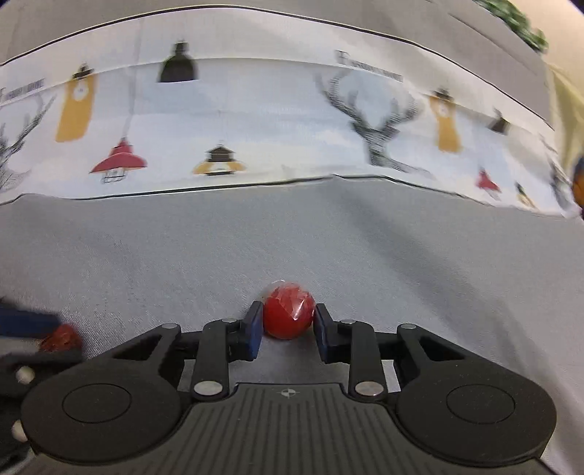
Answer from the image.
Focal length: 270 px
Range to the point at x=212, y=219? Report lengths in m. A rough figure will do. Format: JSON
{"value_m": 0.23}
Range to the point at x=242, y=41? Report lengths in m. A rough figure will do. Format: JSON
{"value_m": 0.30}
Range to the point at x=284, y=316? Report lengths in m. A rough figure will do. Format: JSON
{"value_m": 0.13}
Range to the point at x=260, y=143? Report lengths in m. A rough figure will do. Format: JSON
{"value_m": 0.34}
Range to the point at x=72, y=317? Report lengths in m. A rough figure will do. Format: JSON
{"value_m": 0.13}
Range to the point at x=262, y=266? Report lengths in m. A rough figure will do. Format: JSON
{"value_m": 0.19}
